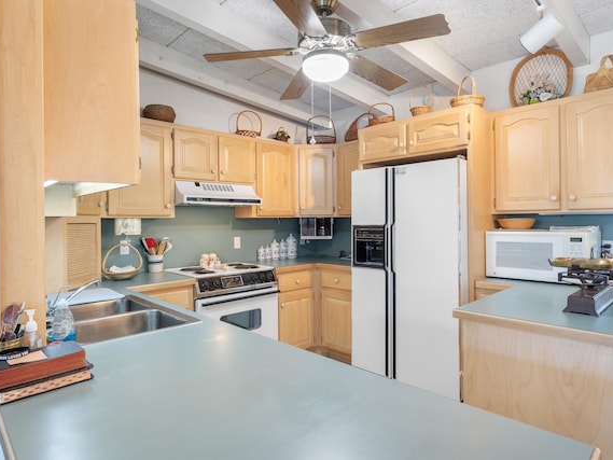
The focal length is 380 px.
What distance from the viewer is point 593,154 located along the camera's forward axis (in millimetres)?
2501

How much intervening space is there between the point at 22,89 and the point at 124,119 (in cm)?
28

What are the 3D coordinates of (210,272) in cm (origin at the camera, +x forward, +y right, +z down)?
(322, -82, 36)

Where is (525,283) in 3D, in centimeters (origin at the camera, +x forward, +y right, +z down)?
(260, 146, 36)

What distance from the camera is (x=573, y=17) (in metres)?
2.48

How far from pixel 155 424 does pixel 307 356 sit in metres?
0.53

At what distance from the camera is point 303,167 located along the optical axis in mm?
3994

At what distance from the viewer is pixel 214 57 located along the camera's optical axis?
207 centimetres

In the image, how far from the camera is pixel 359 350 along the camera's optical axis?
3174mm

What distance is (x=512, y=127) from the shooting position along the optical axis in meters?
2.82

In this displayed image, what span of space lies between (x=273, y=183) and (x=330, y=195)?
63cm

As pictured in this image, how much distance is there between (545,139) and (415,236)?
1098mm

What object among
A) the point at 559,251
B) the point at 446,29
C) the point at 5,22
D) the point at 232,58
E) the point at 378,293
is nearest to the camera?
the point at 5,22

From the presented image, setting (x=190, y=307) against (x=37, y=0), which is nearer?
(x=37, y=0)

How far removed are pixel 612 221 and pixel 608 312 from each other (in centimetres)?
119

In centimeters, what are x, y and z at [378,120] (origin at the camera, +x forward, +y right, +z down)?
(329, 62, -94)

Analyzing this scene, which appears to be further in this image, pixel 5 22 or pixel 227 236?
pixel 227 236

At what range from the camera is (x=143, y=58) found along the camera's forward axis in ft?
9.50

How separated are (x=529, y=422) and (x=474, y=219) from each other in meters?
1.34

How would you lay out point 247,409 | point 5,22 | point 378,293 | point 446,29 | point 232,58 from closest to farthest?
1. point 247,409
2. point 5,22
3. point 446,29
4. point 232,58
5. point 378,293

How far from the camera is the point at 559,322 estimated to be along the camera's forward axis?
170 cm

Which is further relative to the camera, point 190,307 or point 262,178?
point 262,178

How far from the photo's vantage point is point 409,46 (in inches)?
105
